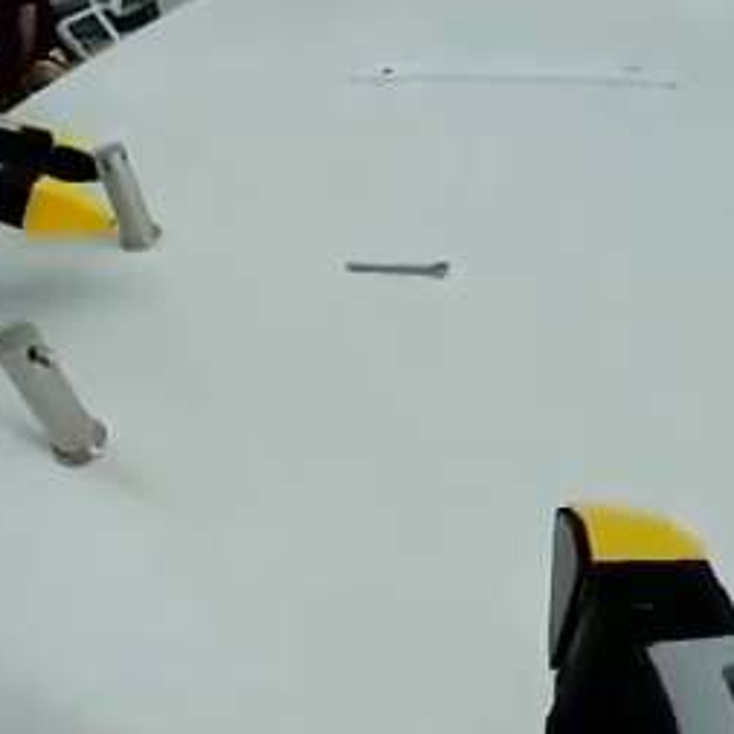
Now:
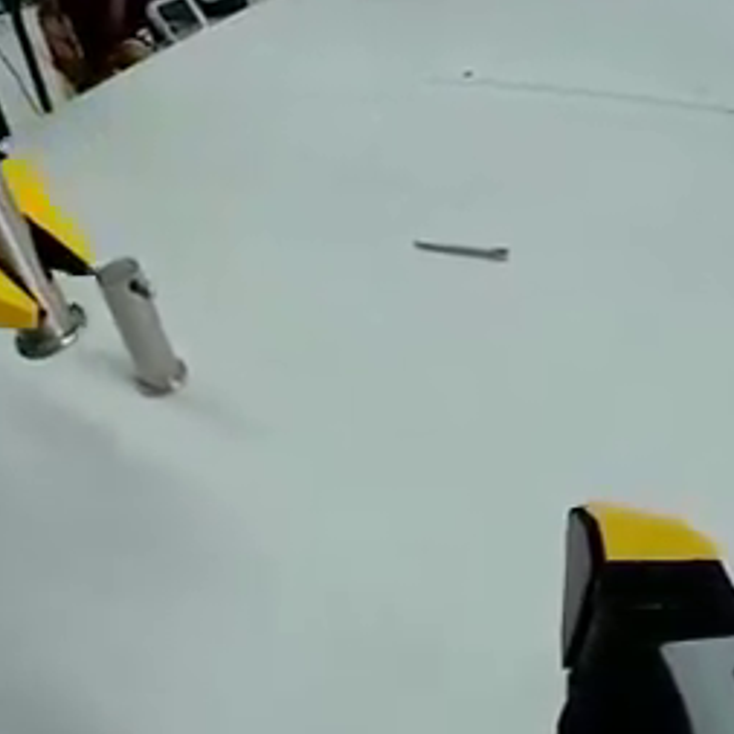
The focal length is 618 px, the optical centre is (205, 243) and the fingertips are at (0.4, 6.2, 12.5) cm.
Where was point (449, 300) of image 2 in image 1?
[385, 322]
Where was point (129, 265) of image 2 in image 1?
[26, 330]
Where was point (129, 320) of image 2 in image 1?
[33, 390]
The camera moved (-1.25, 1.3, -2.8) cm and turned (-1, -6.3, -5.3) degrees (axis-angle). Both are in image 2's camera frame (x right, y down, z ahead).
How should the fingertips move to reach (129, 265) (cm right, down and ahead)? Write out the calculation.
In image 1: (26, 330)
Lens distortion: too large to triangulate
Depth by eye ≈ 25.8 cm
Right of the camera = (x - centre x) * depth / focal length = (129 - 205) * 25.8 / 618 = -3.2 cm
Down from the camera = (y - centre y) * depth / focal length = (265 - 243) * 25.8 / 618 = 0.9 cm
Offset = (right, down, depth) - fingertips = (-3.2, 0.9, 25.8) - (0.4, 6.2, 12.5) = (-3.6, -5.3, 13.3) cm
Would the fingertips close on that exact spot? no
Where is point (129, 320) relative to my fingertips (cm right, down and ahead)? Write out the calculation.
In image 1: (33, 390)
Lens distortion: too large to triangulate
Depth by eye ≈ 26.2 cm
Right of the camera = (x - centre x) * depth / focal length = (129 - 205) * 26.2 / 618 = -3.2 cm
Down from the camera = (y - centre y) * depth / focal length = (320 - 243) * 26.2 / 618 = 3.3 cm
Offset = (right, down, depth) - fingertips = (-3.2, 3.3, 26.2) - (0.4, 6.2, 12.5) = (-3.6, -2.9, 13.7) cm
Would the fingertips close on that exact spot? no
